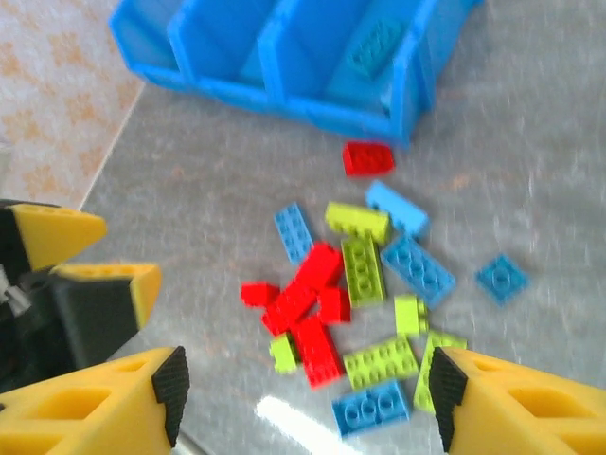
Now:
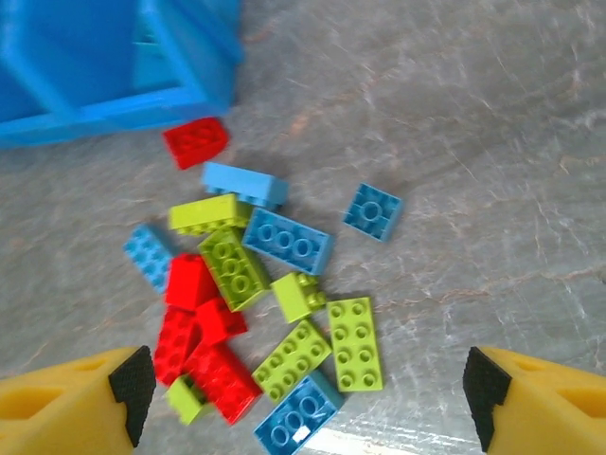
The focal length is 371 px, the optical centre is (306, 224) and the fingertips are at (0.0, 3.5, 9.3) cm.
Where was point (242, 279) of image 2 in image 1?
[367, 282]
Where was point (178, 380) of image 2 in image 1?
[283, 335]
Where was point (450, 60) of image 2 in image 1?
out of view
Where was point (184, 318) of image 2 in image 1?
[306, 292]
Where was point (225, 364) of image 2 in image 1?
[325, 341]
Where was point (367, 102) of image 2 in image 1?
[528, 190]
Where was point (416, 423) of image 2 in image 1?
out of view
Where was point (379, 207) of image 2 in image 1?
[509, 279]
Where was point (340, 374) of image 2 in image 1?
[418, 391]
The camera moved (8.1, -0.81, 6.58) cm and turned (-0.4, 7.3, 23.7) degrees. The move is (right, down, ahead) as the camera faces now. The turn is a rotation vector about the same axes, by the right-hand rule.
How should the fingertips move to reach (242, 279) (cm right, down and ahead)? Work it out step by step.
Same point in image 1: (367, 282)
Lens distortion: small
Without the rotation = (367, 282) rotated by (0.4, -7.3, -23.7) degrees = (338, 259)
Parallax in x = 338 - 242 = 96 px
Pixels from centre = 338 - 306 = 32 px
Depth = (focal length · move right - pixels from centre · move ahead) / parallax = (371 · 8.1 - 32 · 6.58) / 96 = (3005.1 - 210.56) / 96 = 2794.54 / 96 = 29.1 cm
Right of the camera = (x - centre x) · depth / focal length = (242 - 306) · 29.1 / 371 = -5.0 cm
Down from the camera = (y - centre y) · depth / focal length = (279 - 224) · 29.1 / 371 = 4.3 cm
Offset = (right, down, depth) - fingertips = (-5.0, 4.3, 29.1) - (0.0, 3.5, 9.3) = (-5.0, 0.8, 19.8) cm
Between the fingers? no
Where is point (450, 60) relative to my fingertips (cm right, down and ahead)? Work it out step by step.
Same point in image 1: out of view, so can't triangulate
Depth by eye ≈ 26.9 cm
Right of the camera = (x - centre x) · depth / focal length = (450 - 306) · 26.9 / 371 = 10.4 cm
Down from the camera = (y - centre y) · depth / focal length = (60 - 224) · 26.9 / 371 = -11.9 cm
Offset = (right, down, depth) - fingertips = (10.4, -11.9, 26.9) - (0.0, 3.5, 9.3) = (10.4, -15.4, 17.6) cm
Between the fingers? no
